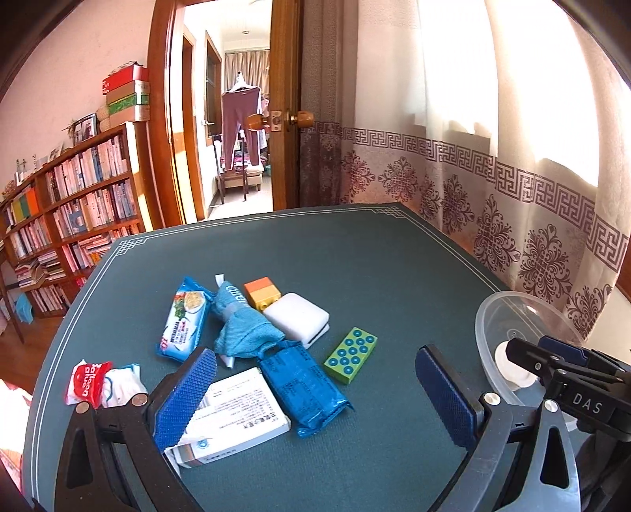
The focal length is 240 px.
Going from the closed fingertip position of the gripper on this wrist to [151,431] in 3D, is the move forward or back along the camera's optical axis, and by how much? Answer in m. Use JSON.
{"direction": "back", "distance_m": 0.081}

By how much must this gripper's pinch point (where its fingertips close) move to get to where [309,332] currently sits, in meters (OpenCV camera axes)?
(-0.008, 0.022, 0.110)

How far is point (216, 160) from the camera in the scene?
105.76 inches

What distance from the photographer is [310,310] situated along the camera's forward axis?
0.856ft

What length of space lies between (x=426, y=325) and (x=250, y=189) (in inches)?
136.08

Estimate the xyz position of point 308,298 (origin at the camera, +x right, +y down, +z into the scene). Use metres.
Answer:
(-0.011, 0.028, 0.321)

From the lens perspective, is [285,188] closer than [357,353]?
No

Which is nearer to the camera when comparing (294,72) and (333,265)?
(333,265)

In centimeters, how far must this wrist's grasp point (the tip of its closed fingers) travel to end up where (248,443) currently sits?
11.5

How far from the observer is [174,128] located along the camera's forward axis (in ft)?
3.292

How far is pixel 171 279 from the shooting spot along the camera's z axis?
13.54 inches

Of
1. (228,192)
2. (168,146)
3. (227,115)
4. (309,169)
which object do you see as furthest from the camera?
(228,192)

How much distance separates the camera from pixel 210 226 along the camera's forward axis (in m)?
0.499

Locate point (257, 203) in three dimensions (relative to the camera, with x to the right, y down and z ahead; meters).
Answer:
(-0.731, -0.895, 2.808)

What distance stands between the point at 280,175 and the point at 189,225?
26.8 cm

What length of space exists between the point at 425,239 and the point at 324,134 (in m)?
0.585

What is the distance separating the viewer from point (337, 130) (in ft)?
2.572

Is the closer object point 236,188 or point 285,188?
point 285,188

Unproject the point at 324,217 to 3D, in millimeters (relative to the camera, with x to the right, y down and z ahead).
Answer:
(15, -135, 538)

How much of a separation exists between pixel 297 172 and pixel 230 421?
86.0cm

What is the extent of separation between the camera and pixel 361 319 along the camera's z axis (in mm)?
291

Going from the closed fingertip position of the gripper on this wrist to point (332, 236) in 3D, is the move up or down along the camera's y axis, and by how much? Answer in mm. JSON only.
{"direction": "up", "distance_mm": 115}

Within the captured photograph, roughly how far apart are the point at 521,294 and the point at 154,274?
601 mm

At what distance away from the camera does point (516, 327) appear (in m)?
0.263

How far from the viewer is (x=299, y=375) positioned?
202 mm

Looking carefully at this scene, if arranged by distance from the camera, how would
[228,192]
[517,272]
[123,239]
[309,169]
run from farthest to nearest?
[228,192]
[309,169]
[123,239]
[517,272]

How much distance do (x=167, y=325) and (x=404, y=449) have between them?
0.268 metres
